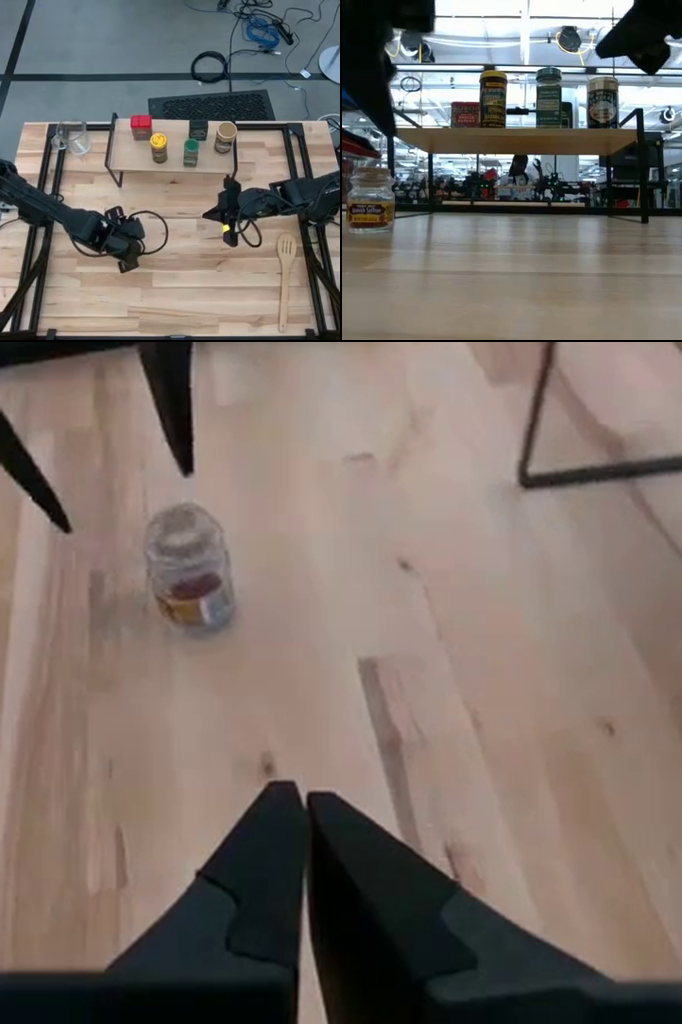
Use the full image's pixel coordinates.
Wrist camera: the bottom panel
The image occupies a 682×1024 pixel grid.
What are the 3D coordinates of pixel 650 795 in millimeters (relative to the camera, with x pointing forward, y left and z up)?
(328, -128, -48)

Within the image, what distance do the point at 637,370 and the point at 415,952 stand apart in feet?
1.752

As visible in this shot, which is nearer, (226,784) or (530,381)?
(226,784)

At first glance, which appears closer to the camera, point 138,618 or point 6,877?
point 6,877

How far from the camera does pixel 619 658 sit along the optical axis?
1.217 feet

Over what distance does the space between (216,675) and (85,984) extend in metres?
0.335

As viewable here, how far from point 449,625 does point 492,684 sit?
1.60 inches

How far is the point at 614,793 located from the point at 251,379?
36.6 cm

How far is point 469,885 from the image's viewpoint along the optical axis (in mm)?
303

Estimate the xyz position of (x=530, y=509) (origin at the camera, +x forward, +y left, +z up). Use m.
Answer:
(0.433, -0.104, 0.097)

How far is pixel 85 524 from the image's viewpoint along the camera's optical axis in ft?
1.408

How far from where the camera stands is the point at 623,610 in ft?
1.274

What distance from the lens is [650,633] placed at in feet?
1.248

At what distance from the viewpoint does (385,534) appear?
0.423m

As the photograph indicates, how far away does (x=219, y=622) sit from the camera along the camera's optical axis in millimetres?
377

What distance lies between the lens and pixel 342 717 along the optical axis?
0.349 m

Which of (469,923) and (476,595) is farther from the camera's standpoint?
(476,595)

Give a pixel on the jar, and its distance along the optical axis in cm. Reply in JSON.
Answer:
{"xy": [189, 570], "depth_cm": 34.3}
